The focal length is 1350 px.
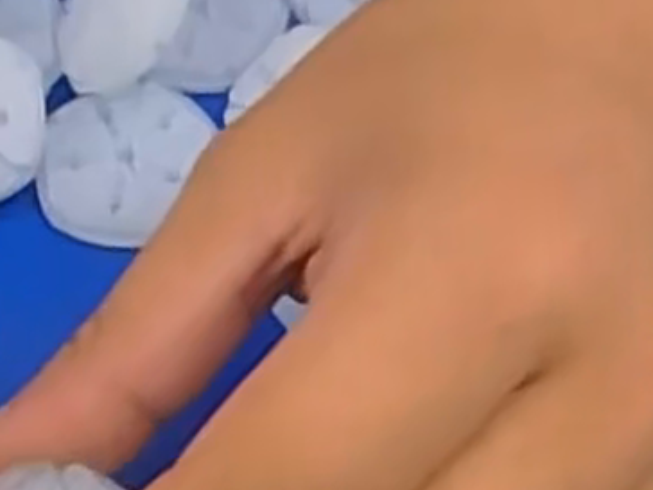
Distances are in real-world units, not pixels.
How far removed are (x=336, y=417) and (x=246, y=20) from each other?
0.164 m

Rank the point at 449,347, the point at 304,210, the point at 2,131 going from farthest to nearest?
the point at 2,131
the point at 304,210
the point at 449,347

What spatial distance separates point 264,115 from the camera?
0.676ft

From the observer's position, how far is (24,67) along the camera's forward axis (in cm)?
28.5

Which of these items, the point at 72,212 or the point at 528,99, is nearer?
the point at 528,99

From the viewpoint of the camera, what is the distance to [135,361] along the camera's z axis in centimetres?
19.5

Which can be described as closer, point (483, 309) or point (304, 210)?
point (483, 309)

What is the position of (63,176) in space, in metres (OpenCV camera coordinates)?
(-0.056, -0.015, 0.289)

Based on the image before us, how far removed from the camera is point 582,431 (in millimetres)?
168

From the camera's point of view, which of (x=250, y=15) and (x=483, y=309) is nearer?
(x=483, y=309)

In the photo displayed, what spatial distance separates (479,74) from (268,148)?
36 millimetres

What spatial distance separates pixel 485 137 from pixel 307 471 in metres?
0.050

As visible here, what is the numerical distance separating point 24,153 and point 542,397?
154mm

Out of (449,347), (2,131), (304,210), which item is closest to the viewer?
(449,347)

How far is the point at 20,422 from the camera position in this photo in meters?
0.196

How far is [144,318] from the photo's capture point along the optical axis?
197mm

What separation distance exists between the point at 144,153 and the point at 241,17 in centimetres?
4.0

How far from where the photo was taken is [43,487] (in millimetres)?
195

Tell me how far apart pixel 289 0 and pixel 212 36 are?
2.0cm

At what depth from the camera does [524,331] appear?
16.2cm

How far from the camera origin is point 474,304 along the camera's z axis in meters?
0.160

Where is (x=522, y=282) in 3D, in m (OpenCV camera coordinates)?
(0.023, 0.004, 0.161)

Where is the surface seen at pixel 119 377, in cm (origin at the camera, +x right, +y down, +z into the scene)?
(-2.9, 1.9, 19.4)
